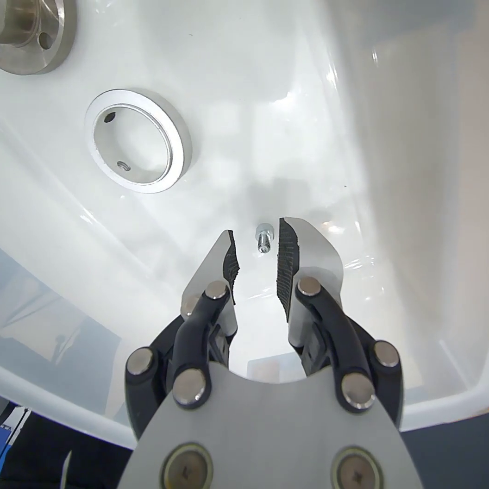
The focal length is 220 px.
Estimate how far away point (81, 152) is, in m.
0.122
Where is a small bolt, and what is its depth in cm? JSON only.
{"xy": [264, 238], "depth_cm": 14.4}
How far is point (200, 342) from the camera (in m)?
0.068
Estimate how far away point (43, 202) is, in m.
0.141
